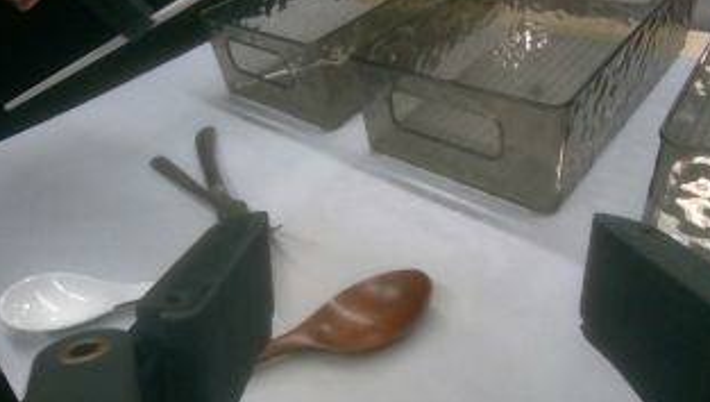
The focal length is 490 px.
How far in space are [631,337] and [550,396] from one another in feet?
0.491

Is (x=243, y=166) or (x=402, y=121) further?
(x=243, y=166)

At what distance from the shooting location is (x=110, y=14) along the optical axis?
342mm

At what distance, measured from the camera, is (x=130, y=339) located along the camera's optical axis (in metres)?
0.068

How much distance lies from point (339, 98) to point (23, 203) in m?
0.266

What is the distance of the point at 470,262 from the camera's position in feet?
0.911

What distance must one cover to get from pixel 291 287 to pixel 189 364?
22.5cm

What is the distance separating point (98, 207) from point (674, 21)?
455 millimetres

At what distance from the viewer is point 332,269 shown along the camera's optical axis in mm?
294

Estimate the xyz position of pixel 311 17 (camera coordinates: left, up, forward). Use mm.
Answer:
(45, 194, 527)

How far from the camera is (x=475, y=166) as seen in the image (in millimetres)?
308

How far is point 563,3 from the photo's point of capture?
1.513ft

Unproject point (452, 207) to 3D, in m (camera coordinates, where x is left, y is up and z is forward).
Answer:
(-0.063, -0.004, 0.314)

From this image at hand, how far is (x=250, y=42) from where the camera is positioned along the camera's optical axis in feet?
1.332

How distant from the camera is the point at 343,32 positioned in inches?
14.78

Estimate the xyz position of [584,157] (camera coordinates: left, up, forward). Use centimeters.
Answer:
(-14.0, 2.6, 29.4)

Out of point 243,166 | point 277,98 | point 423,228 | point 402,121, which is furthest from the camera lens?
point 277,98

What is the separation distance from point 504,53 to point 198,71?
32.2 cm

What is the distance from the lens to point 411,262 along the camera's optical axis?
28.6cm

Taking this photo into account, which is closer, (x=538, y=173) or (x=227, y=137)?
(x=538, y=173)

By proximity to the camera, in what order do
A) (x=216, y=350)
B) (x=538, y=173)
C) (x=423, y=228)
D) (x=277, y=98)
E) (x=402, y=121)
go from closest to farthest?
(x=216, y=350) → (x=538, y=173) → (x=423, y=228) → (x=402, y=121) → (x=277, y=98)

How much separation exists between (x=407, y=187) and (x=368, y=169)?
3.7cm
